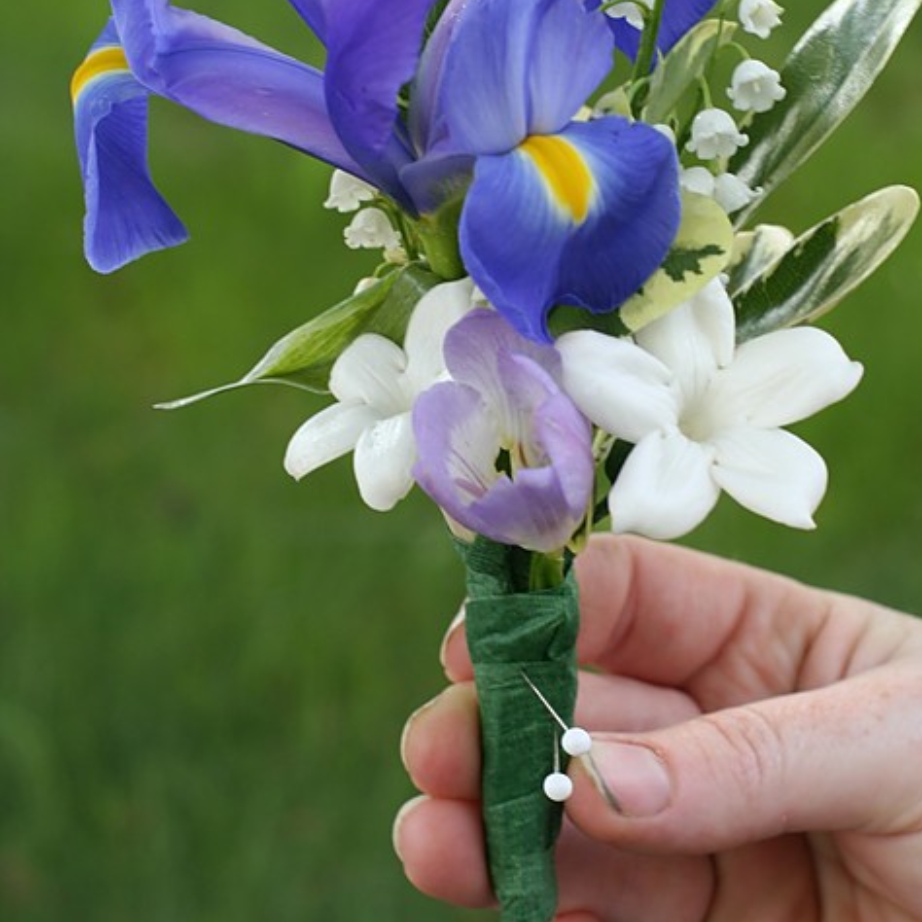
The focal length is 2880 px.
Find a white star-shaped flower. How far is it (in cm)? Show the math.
Location: (709, 415)
Endpoints: (572, 399), (845, 395)
Size in the image = sqrt((845 - 572)**2 + (399 - 395)**2) = 273 px
Real size ~ 4.3 cm
Depth = focal length * real size / size in the image = 2880 * 4.3 / 273 = 45.4 cm
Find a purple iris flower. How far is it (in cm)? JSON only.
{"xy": [378, 28], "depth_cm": 43.6}
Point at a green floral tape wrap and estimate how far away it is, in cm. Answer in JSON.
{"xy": [520, 720], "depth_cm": 51.1}
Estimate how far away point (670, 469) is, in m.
0.445
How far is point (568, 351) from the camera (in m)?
0.456
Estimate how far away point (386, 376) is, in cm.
47.8
